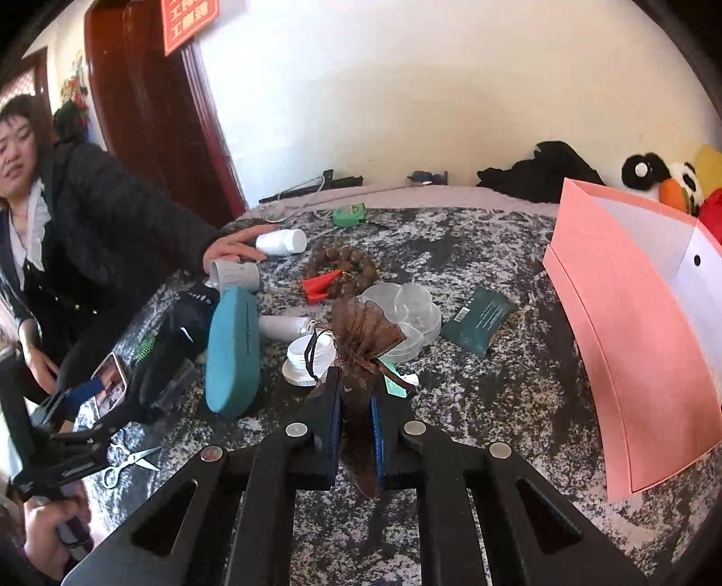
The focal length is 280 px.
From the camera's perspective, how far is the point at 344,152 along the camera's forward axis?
0.67 meters

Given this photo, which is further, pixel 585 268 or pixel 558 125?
pixel 558 125

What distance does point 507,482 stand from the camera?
5.1cm

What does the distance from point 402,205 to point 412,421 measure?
46.7 cm

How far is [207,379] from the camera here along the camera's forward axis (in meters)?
0.23

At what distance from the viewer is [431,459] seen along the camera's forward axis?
0.06 meters

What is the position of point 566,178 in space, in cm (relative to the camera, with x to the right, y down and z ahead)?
(23.8, -14.4, 22.0)

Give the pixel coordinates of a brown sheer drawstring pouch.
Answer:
[366,334]

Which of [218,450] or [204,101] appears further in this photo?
[204,101]

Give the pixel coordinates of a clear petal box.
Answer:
(406, 311)

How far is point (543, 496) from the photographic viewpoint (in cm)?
4.4

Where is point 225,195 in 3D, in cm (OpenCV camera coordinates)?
(-49.5, -42.5, 92.3)

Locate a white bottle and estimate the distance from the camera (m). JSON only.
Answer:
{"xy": [282, 241], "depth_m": 0.402}

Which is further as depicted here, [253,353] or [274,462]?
[253,353]

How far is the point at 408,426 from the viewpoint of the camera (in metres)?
0.08

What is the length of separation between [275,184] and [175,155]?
43.4cm

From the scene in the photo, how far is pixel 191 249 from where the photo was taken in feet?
1.44

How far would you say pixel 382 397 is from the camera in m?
0.10

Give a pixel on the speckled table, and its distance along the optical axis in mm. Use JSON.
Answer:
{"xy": [497, 406], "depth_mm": 190}

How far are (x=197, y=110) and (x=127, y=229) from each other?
0.64 meters

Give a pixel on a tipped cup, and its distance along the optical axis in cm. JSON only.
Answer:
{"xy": [235, 273], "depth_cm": 32.5}

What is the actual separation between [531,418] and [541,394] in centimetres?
2.6

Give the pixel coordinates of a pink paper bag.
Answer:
(632,316)
